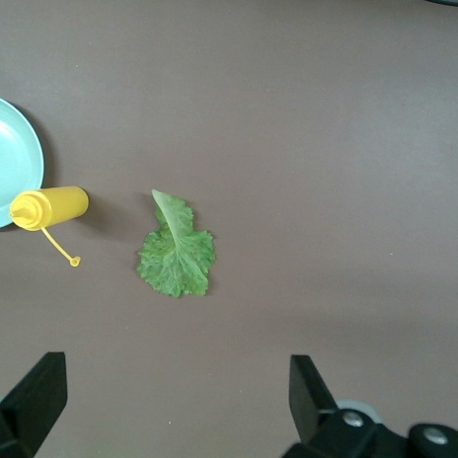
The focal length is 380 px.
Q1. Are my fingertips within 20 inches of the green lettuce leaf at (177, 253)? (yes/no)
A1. yes

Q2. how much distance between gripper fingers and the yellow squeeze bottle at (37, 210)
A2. roughly 13.0 inches

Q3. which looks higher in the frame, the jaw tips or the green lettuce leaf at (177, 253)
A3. the green lettuce leaf at (177, 253)

